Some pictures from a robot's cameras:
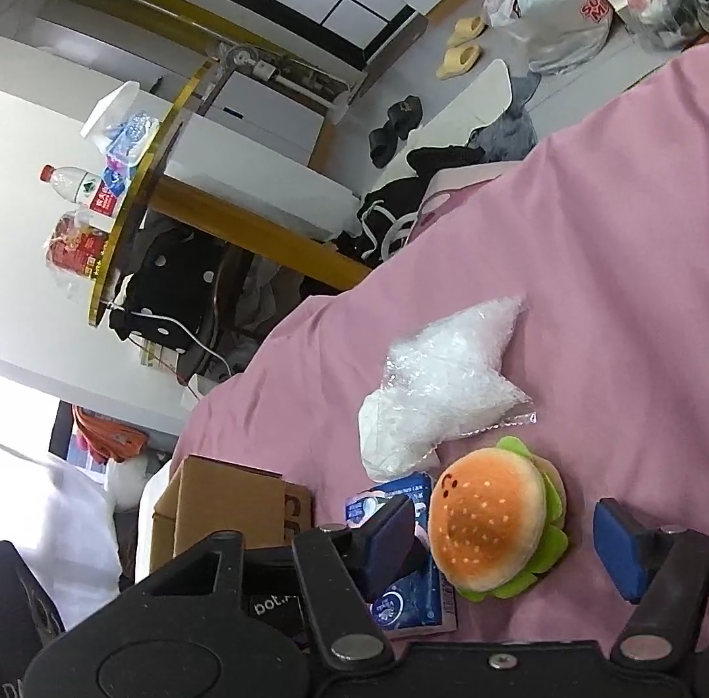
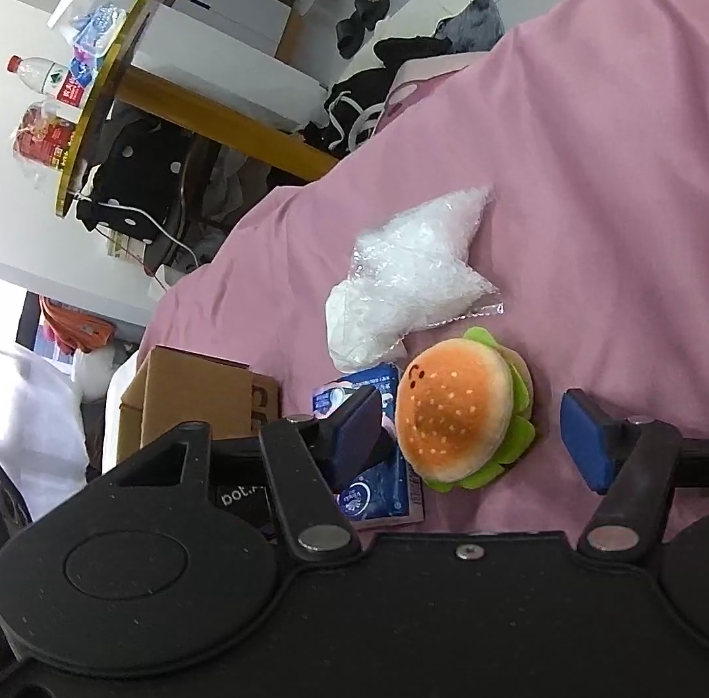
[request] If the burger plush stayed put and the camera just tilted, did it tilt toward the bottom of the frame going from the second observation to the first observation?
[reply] no
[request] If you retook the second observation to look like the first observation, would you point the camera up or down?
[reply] up
